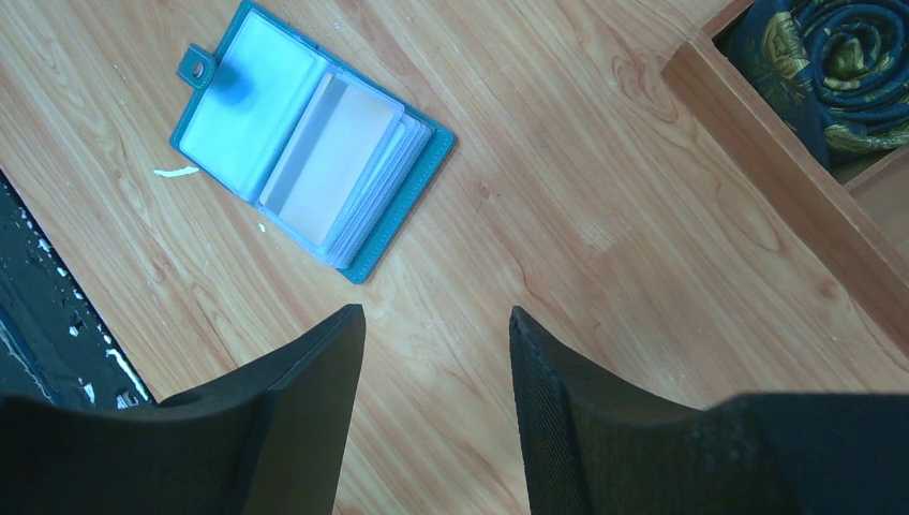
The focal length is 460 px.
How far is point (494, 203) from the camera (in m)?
0.261
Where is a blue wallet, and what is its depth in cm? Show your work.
Location: (311, 142)
Edges: (181, 62), (408, 211)
Size in the image = sqrt((408 - 181)^2 + (211 - 62)^2) = 272 px
Physical size: about 15.9 cm
Distance from the camera = focal length * physical size / size in the image = 460 * 15.9 / 272 = 26.9 cm
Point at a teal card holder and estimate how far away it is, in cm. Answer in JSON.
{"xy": [197, 67], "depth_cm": 25.9}
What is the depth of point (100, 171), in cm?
30.9
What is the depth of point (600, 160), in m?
0.249
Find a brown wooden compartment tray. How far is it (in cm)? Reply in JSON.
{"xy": [847, 219], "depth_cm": 18.7}
